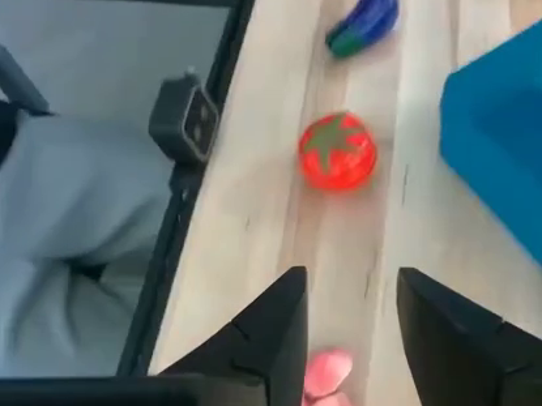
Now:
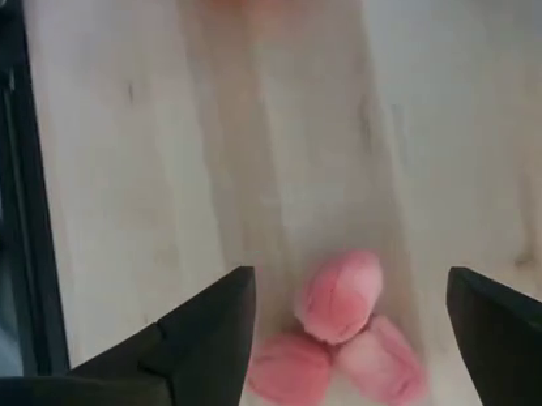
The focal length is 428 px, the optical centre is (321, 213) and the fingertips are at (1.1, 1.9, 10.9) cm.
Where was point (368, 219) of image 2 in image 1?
[353, 336]
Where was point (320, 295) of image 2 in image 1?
[315, 366]
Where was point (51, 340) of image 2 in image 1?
[140, 363]
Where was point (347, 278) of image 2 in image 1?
[332, 362]
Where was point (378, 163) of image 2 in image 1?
[368, 305]
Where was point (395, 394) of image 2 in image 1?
out of view
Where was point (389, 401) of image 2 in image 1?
out of view
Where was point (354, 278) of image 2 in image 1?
[336, 363]
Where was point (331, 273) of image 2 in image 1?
[324, 359]
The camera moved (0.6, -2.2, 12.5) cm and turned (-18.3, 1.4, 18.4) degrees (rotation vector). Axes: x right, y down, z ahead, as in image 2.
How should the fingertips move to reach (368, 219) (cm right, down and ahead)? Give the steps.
Same point in image 1: (353, 336)
Lens distortion: small
Without the rotation = (353, 336) rotated by (18.3, -1.4, -18.4) degrees = (356, 184)
Shift in y = 184 - 219 = -35 px
Pixels from centre = 184 - 213 = -29 px
Depth = (focal length × move down - pixels from centre × move ahead) / shift = (428 × (-2.2) - (-29) × 12.5) / (-35) = (-941.6 - (-362.5)) / (-35) = -579.1 / (-35) = 16.5 cm
Right of the camera = (x - centre x) × depth / focal length = (368 - 321) × 16.5 / 428 = 1.8 cm
Down from the camera = (y - centre y) × depth / focal length = (219 - 213) × 16.5 / 428 = 0.2 cm
From the fingertips = (right, down, depth) - fingertips = (1.8, 0.2, 16.5) - (1.1, 1.9, 10.9) = (0.7, -1.7, 5.6) cm
Would closing now pinch that exact spot? no
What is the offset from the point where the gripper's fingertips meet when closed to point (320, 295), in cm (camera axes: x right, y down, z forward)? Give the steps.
Same point in image 1: (315, 366)
Lens distortion: small
Without the rotation = (315, 366) rotated by (18.3, -1.4, -18.4) degrees = (330, 222)
Shift in y = 222 - 295 = -73 px
Pixels from centre = 222 - 213 = 9 px
Depth = (focal length × move down - pixels from centre × move ahead) / shift = (428 × (-2.2) - 9 × 12.5) / (-73) = (-941.6 - 112.5) / (-73) = -1054.1 / (-73) = 14.4 cm
Right of the camera = (x - centre x) × depth / focal length = (320 - 321) × 14.4 / 428 = 0.0 cm
Down from the camera = (y - centre y) × depth / focal length = (295 - 213) × 14.4 / 428 = 2.8 cm
From the fingertips = (right, down, depth) - fingertips = (0.0, 2.8, 14.4) - (1.1, 1.9, 10.9) = (-1.1, 0.9, 3.5) cm
Would closing now pinch that exact spot? no
